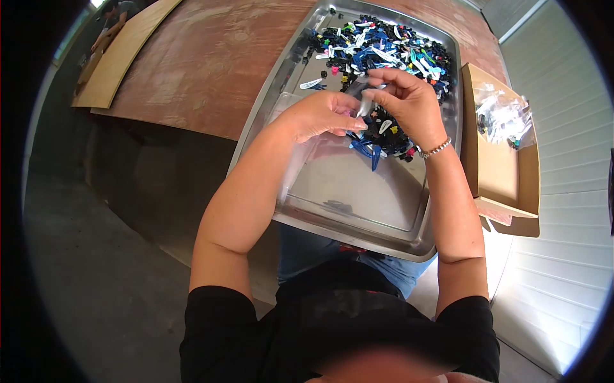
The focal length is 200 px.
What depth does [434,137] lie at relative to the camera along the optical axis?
0.212 meters

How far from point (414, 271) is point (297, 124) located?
1.534 ft

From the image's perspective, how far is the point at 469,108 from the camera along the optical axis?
29.2cm

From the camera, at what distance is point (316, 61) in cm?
36.4

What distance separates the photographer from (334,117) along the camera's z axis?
260 millimetres

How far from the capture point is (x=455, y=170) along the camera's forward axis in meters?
0.216

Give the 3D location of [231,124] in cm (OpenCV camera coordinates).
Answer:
(-19.0, -13.9, 35.6)

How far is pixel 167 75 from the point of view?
369 mm

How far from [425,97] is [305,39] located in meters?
0.335

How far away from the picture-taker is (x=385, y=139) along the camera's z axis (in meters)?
0.337

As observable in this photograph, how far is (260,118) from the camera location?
0.331m

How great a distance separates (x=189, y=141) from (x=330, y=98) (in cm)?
121.5

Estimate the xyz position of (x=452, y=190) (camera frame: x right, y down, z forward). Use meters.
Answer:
(0.174, -0.001, 0.224)

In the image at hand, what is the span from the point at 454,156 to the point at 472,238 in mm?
128

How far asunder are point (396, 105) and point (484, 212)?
350 mm

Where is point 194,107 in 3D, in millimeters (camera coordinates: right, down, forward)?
(-307, -200, 359)

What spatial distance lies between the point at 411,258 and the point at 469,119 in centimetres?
29.9

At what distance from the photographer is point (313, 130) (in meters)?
0.261
